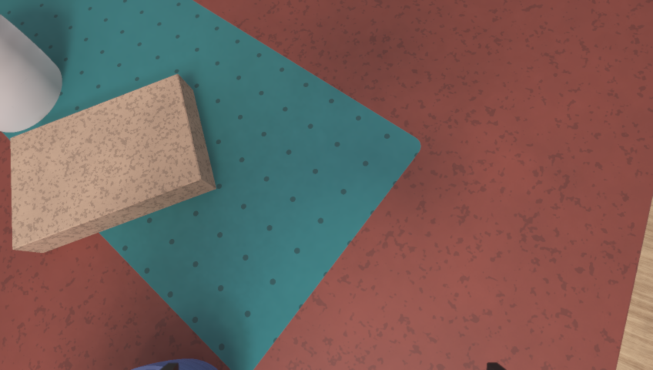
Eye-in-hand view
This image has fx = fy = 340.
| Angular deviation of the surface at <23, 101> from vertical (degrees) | 8° |
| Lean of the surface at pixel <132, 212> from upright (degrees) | 0° |
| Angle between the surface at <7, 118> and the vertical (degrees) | 9° |
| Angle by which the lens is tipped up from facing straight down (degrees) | 19° |
